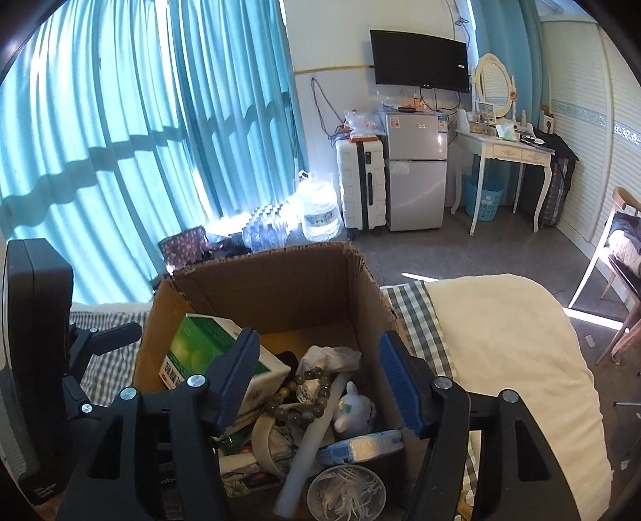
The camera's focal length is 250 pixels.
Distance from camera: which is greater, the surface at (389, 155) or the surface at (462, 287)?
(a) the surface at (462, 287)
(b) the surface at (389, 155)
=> b
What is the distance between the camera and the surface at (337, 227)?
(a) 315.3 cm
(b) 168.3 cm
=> b
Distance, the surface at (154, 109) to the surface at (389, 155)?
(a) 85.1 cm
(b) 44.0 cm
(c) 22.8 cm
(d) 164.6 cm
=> d
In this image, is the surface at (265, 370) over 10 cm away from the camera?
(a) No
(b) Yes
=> b
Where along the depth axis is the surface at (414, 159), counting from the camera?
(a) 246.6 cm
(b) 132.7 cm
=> b
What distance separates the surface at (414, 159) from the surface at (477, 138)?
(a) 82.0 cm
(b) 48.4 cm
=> b
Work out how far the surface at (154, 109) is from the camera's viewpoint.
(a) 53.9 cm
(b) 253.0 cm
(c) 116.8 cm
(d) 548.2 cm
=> c
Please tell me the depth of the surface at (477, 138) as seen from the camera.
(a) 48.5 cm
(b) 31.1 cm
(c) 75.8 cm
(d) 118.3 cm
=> d
